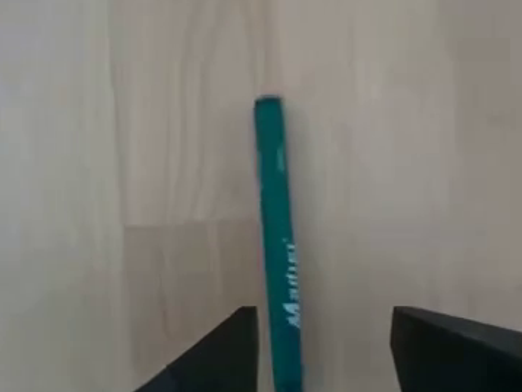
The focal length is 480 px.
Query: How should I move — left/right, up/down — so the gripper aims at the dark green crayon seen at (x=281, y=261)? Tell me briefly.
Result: 0.9cm to the left and 0.8cm up, roughly.
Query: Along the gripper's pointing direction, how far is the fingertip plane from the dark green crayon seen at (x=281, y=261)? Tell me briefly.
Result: Still 2.5cm.
